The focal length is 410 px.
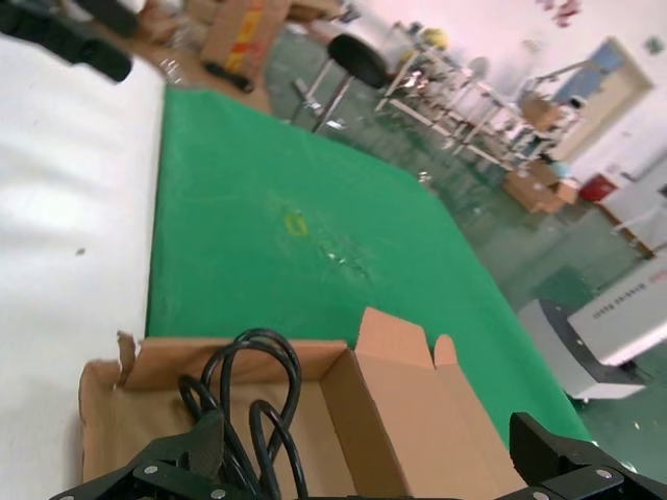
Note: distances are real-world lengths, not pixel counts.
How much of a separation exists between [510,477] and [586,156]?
633.8cm

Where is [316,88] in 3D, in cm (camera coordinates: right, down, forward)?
(-16.3, -138.1, 341.8)

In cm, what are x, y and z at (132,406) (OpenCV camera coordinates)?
(-13.8, 10.5, 27.6)

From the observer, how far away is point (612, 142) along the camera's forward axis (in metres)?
5.50

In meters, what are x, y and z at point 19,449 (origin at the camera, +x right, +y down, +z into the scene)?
(-0.186, 0.116, 0.238)

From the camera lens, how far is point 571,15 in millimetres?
4317

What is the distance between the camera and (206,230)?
44.4 cm

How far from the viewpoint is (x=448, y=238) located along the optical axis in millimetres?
794

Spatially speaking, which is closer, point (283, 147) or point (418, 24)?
point (283, 147)

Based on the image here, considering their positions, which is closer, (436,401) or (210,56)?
(436,401)

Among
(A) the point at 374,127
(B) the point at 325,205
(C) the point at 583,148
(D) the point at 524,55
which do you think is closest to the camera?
(B) the point at 325,205

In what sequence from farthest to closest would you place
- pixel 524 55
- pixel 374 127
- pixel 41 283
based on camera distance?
pixel 524 55 > pixel 374 127 > pixel 41 283

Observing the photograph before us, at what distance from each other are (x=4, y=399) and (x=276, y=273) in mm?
260

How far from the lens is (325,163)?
728mm

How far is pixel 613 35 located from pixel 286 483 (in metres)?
5.90

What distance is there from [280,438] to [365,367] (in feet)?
0.38

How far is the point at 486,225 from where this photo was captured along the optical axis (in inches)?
138.54

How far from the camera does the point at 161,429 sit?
0.28 meters

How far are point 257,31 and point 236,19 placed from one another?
0.09m

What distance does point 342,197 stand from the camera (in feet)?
2.21

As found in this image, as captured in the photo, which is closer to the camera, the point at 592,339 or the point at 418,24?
the point at 592,339

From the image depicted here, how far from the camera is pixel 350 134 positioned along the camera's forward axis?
3359 mm

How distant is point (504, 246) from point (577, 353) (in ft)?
5.00
